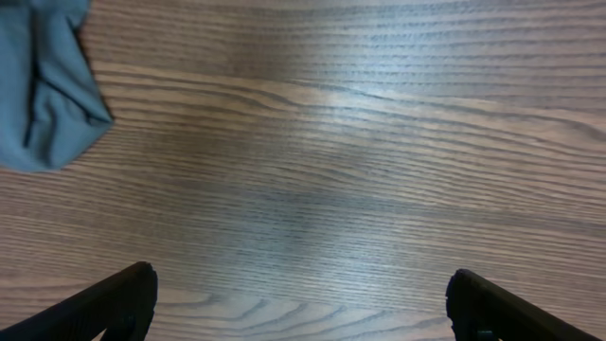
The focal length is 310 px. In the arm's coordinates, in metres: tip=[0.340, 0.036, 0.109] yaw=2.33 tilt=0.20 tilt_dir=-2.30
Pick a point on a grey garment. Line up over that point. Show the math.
Grey garment: at (55, 118)
Spot straight below the gripper: (305, 177)
Error right in the picture ~ -0.143 m
Error up in the picture ~ 0.039 m
Picture right, in the arm's axes = (cos(yaw), sin(yaw)) = (cos(2.33), sin(2.33)) = (-0.688, 0.725)
Picture up, in the arm's axes = (-sin(yaw), cos(yaw)) = (-0.725, -0.688)
Move = error right * picture right + error up * picture up = -0.143 * (-0.688, 0.725) + 0.039 * (-0.725, -0.688) = (0.070, -0.131) m
Target = tip + move = (0.340, 0.036) + (0.070, -0.131) = (0.410, -0.095) m
Length of the move = sqrt(0.070**2 + (-0.131)**2) = 0.149 m
Lined up before the move (within 0.02 m)? 0.149 >= 0.02, so no
